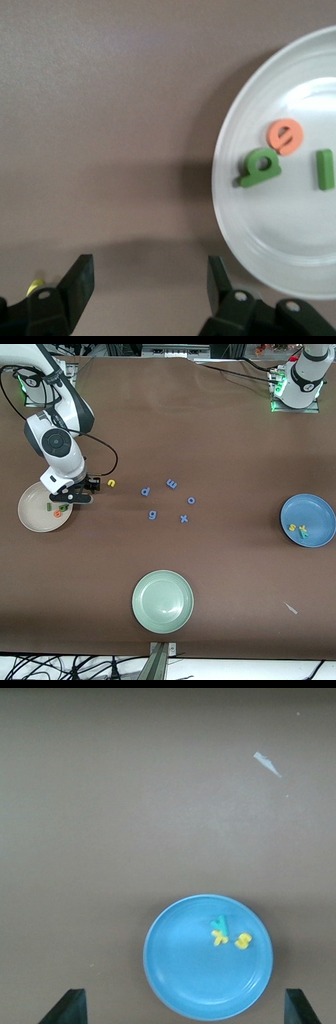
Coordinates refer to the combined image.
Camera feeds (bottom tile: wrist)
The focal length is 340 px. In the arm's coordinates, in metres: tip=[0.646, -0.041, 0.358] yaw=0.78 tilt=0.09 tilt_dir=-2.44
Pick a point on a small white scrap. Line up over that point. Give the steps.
Small white scrap: pixel (268, 762)
Going straight down, the gripper lands at: (222, 889)
Offset right in the picture ~ 0.074 m
Offset up in the picture ~ 0.194 m
Picture right, in the arm's axes = (cos(yaw), sin(yaw)) = (cos(0.78), sin(0.78)) = (0.711, 0.703)
Picture up, in the arm's axes = (-sin(yaw), cos(yaw)) = (-0.703, 0.711)
Move = offset right * picture right + offset up * picture up = 0.074 * (0.711, 0.703) + 0.194 * (-0.703, 0.711) = (-0.084, 0.190) m
Goal = tip + move = (0.646, -0.041) + (-0.084, 0.190) = (0.562, 0.149) m
Distance to move = sqrt((-0.084)**2 + 0.190**2) = 0.208 m
Lined up already (within 0.02 m)? 0.208 >= 0.02, so no
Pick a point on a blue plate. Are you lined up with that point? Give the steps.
Blue plate: pixel (187, 968)
Going straight down, the gripper lands at: (222, 889)
Offset right in the picture ~ -0.056 m
Offset up in the picture ~ -0.125 m
Picture right, in the arm's axes = (cos(yaw), sin(yaw)) = (cos(0.78), sin(0.78)) = (0.711, 0.703)
Picture up, in the arm's axes = (-sin(yaw), cos(yaw)) = (-0.703, 0.711)
Move = offset right * picture right + offset up * picture up = -0.056 * (0.711, 0.703) + (-0.125) * (-0.703, 0.711) = (0.048, -0.128) m
Goal = tip + move = (0.646, -0.041) + (0.048, -0.128) = (0.694, -0.169) m
Distance to move = sqrt(0.048**2 + (-0.128)**2) = 0.137 m
Lined up (within 0.02 m)? 0.137 >= 0.02, so no
